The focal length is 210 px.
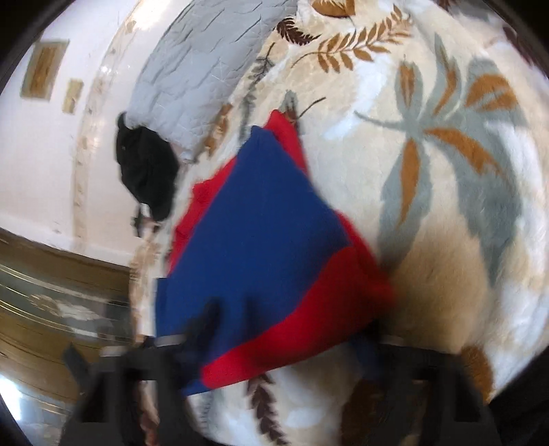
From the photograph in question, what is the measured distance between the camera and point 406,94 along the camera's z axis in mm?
100

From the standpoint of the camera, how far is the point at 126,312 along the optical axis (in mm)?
1081

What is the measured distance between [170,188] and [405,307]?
0.688m

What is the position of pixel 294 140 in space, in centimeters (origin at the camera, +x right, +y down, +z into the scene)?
(1.6, -9.6, 18.4)

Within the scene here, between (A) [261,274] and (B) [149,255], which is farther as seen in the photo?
(B) [149,255]

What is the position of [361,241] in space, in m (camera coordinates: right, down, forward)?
(0.047, 0.000, 0.113)

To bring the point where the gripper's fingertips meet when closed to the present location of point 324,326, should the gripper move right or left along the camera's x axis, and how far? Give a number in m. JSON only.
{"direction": "right", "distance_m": 0.021}

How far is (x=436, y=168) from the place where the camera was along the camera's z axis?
0.083 metres

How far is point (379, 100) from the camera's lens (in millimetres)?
119

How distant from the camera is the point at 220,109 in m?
0.388

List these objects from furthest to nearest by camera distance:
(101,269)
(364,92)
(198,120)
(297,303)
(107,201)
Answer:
(101,269), (107,201), (198,120), (364,92), (297,303)

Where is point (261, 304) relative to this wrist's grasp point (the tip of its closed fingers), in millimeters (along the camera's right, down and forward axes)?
(-12, 5, 5)

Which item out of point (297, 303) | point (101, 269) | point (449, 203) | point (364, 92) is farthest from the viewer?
point (101, 269)

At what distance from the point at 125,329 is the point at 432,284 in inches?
59.18

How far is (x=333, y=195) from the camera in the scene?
0.141 metres

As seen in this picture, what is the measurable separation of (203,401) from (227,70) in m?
0.599

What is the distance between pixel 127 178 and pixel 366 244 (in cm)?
87.6

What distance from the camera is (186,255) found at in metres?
0.302

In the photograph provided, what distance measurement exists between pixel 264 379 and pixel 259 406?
30mm

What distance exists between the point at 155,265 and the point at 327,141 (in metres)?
0.632

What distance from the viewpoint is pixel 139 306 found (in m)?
0.730

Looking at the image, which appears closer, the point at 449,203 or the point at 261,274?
the point at 449,203

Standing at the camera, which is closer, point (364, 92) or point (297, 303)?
point (297, 303)

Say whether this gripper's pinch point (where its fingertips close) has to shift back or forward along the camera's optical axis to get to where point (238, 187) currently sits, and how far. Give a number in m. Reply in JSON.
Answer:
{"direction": "forward", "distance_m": 0.090}

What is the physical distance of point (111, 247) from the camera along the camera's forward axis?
1.161 m

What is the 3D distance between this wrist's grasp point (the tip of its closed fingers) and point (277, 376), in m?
0.068

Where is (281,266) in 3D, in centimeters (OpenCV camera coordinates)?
(0.3, 1.6, 13.2)
